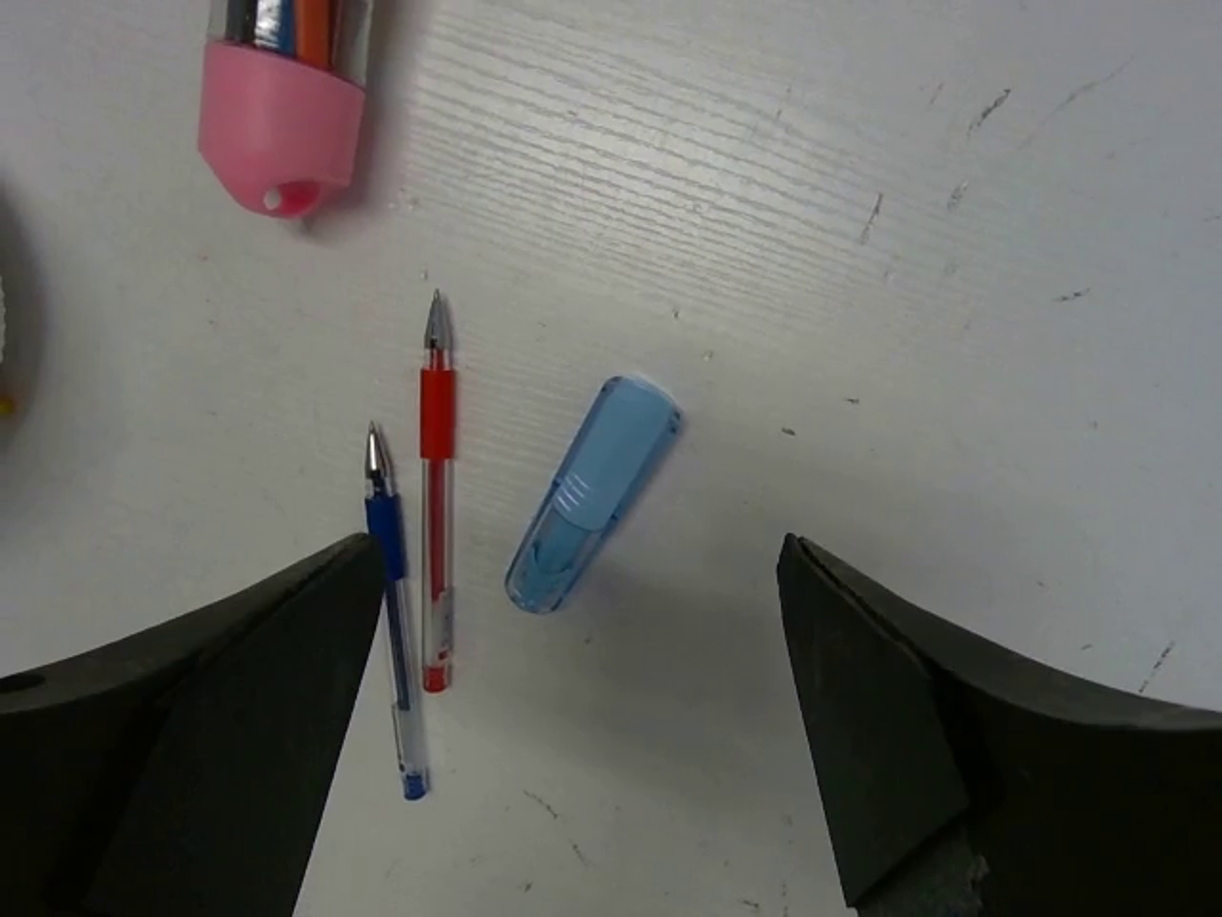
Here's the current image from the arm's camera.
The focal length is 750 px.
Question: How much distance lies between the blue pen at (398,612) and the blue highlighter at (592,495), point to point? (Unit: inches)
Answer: approx 3.3 inches

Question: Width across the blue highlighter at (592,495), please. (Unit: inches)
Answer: It's about 1.0 inches across.

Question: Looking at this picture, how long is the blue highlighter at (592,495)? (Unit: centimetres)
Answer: Around 8.7 centimetres, longest side.

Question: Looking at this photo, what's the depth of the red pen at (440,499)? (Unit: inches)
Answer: That's 10.0 inches.

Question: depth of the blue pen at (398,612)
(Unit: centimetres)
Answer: Depth: 26.3 centimetres.

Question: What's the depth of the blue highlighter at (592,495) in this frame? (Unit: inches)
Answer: About 9.4 inches.

